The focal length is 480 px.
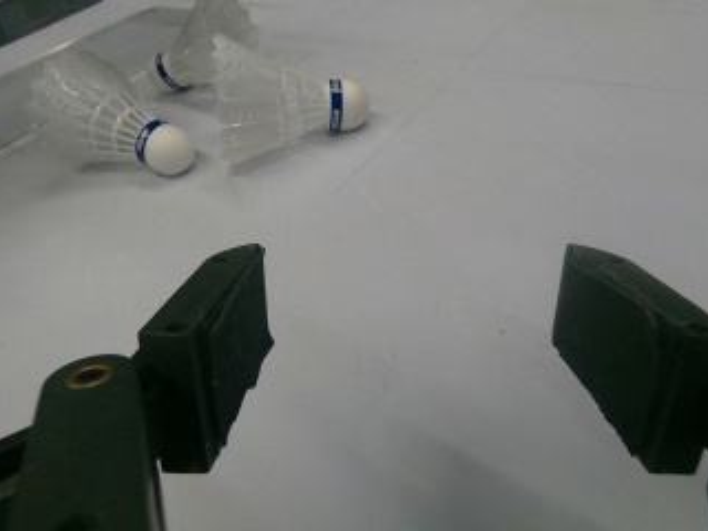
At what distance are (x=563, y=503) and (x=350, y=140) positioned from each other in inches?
7.66

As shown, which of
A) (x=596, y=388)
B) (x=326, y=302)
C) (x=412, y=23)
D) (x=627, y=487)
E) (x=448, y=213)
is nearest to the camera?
(x=596, y=388)

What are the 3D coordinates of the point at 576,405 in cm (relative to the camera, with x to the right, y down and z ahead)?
(6.3, 4.0, 13.3)

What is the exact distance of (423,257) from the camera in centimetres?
18.4

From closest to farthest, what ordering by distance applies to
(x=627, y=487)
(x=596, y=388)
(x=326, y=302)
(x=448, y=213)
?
(x=596, y=388) → (x=627, y=487) → (x=326, y=302) → (x=448, y=213)

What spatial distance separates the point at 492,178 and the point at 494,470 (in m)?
0.129

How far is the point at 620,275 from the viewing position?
82 mm

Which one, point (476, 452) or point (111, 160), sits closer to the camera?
point (476, 452)

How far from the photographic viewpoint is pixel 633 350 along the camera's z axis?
74mm

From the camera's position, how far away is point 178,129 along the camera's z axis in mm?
255

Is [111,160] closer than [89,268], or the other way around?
[89,268]

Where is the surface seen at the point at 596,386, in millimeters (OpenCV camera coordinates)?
(44, 22, 85)

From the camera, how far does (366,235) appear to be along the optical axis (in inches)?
7.85

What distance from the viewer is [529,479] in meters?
0.122

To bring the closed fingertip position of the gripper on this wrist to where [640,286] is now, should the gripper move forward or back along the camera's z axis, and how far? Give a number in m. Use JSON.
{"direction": "back", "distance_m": 0.034}

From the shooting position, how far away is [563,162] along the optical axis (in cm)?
21.1

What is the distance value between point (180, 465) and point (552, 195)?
0.175 metres

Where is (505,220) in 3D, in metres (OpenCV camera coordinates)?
(0.061, -0.018, 0.191)

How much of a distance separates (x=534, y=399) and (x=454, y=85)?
203 millimetres

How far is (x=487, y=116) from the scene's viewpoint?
0.814ft

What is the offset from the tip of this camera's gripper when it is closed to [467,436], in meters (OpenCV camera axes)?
(0.018, 0.041, 0.020)

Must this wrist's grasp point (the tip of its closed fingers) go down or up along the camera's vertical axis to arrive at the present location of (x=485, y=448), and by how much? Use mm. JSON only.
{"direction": "down", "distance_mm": 43}

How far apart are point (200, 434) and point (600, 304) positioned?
0.069 metres

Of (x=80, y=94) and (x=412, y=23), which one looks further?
(x=412, y=23)

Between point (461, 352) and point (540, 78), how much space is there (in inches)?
7.52

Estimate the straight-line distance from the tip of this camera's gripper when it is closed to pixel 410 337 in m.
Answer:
0.051

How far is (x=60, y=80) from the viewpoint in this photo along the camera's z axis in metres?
0.250
